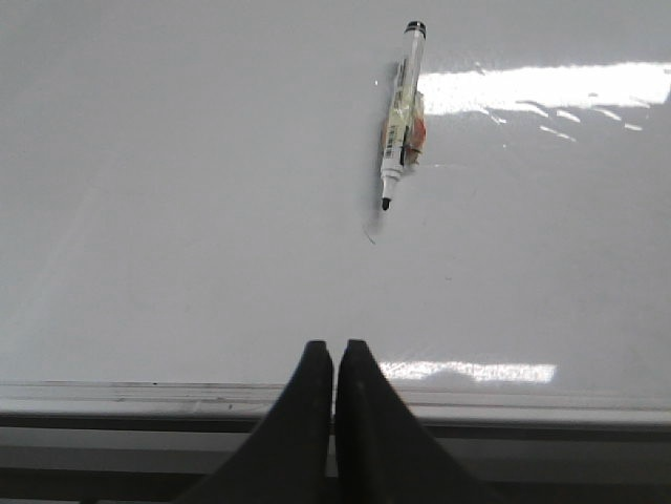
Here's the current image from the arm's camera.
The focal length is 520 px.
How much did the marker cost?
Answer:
I can't tell the marker's price from a photo.
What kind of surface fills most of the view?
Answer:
A smooth, pale, whiteboard-like surface
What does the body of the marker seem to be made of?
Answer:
Plastic
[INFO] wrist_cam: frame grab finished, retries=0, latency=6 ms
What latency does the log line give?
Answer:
6 ms
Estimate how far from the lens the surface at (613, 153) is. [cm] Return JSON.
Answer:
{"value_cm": 36.5}
